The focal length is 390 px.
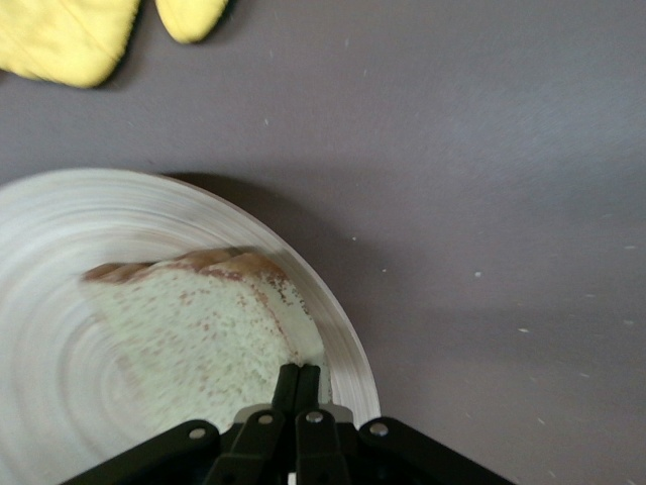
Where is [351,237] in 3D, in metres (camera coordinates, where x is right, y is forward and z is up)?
(0.016, 0.234, 0.004)

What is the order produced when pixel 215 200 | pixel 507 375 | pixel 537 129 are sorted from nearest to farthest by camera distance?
pixel 215 200 < pixel 537 129 < pixel 507 375

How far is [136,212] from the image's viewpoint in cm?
20.9

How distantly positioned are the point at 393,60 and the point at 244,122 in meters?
0.091

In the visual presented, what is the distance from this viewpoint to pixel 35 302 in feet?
0.793

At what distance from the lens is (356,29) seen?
0.693 ft

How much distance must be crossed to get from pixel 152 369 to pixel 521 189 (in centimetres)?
22.4

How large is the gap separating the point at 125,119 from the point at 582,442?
34.7 cm

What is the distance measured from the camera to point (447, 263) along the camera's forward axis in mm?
231

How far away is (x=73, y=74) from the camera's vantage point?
217 mm

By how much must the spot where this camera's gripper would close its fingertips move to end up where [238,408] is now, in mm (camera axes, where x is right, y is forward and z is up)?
(-29, 16, -16)

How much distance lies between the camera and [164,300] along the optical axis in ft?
0.632

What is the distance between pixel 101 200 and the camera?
0.677ft

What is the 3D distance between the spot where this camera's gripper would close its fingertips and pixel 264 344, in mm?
23

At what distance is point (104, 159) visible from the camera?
0.243 meters

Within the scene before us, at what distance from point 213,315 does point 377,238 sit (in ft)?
0.343

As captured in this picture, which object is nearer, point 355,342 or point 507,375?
point 355,342

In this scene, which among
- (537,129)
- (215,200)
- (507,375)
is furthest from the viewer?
(507,375)

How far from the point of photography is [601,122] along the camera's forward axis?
8.12 inches

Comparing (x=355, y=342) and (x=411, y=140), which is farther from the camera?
(x=411, y=140)

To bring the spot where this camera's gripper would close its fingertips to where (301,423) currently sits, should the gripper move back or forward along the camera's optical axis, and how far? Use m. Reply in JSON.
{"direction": "back", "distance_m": 0.050}

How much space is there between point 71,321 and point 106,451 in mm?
96

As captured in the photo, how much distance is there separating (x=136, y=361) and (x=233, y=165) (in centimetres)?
12.3

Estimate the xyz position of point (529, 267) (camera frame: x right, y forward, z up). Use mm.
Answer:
(118, 225, -13)

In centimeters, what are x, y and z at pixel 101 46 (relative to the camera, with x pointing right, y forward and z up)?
(-12.4, 21.4, 10.9)

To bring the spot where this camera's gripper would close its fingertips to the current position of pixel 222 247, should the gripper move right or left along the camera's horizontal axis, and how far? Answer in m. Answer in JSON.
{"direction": "left", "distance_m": 0.044}

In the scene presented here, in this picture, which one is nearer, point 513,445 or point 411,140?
point 411,140
